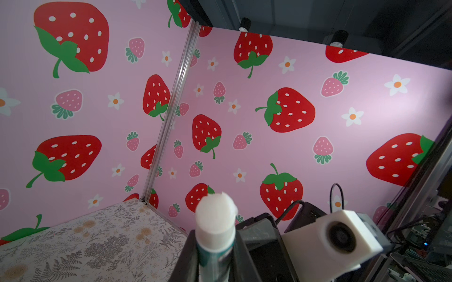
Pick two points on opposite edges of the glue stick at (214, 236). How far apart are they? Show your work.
Actual span: about 1.6 cm
Edges: (195, 236), (234, 237)
Apparent span = sqrt((234 - 195)^2 + (237 - 236)^2) = 39 px
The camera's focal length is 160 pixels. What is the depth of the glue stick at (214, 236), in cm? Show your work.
Depth = focal length * actual span / apparent span = 160 * 1.6 / 39 = 6.6 cm
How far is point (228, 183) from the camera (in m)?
0.747
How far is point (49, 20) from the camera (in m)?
0.422
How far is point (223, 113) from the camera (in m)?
0.750
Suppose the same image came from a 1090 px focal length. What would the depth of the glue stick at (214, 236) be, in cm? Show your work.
Depth = focal length * actual span / apparent span = 1090 * 1.6 / 39 = 44.7 cm
